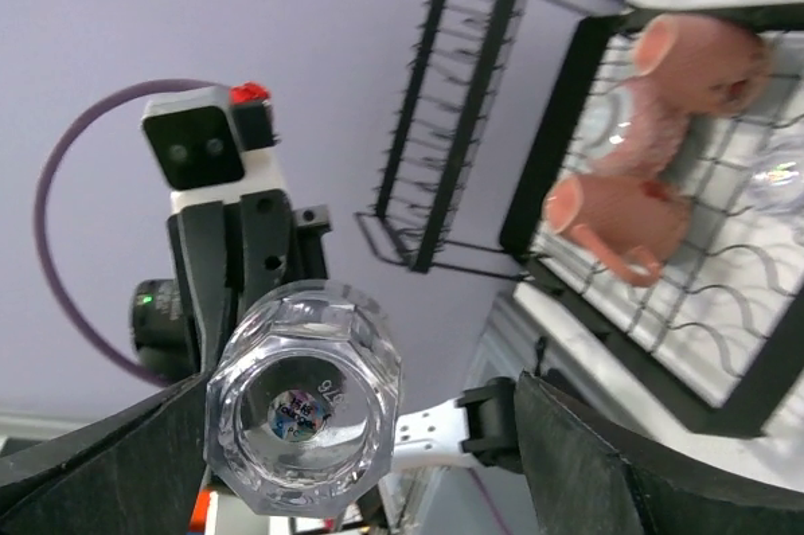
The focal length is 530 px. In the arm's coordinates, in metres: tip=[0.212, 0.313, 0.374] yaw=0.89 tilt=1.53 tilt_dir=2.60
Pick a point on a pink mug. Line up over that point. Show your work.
Pink mug: at (629, 221)
Going straight down, the gripper lands at: (388, 388)
Error right in the image ≈ -0.133 m, ignoring height (the point only appears right of the landing spot because of the viewpoint)
Error up in the image ≈ 0.253 m
Image right, in the arm's axes = (cos(yaw), sin(yaw)) = (cos(0.89), sin(0.89)) = (0.629, 0.777)
Image up, in the arm's axes = (-sin(yaw), cos(yaw)) = (-0.777, 0.629)
Move = error right × image right + error up × image up = -0.133 × (0.629, 0.777) + 0.253 × (-0.777, 0.629) = (-0.280, 0.056) m
Target = tip + move = (0.212, 0.313) + (-0.280, 0.056) = (-0.068, 0.369) m
Distance to move = √((-0.280)² + 0.056²) = 0.286 m
Lined up to begin with (within 0.02 m)? 0.286 ≥ 0.02, so no
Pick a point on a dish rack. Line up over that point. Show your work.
Dish rack: at (710, 336)
Going straight down, the gripper lands at: (388, 388)
Error right in the image ≈ -0.158 m, ignoring height (the point only appears right of the landing spot because of the viewpoint)
Error up in the image ≈ 0.164 m
Image right, in the arm's axes = (cos(yaw), sin(yaw)) = (cos(0.89), sin(0.89)) = (0.629, 0.777)
Image up, in the arm's axes = (-sin(yaw), cos(yaw)) = (-0.777, 0.629)
Move = error right × image right + error up × image up = -0.158 × (0.629, 0.777) + 0.164 × (-0.777, 0.629) = (-0.227, -0.020) m
Target = tip + move = (0.212, 0.313) + (-0.227, -0.020) = (-0.015, 0.293) m
Distance to move = √((-0.227)² + (-0.020)²) = 0.228 m
Lined up to begin with (within 0.02 m)? 0.228 ≥ 0.02, so no
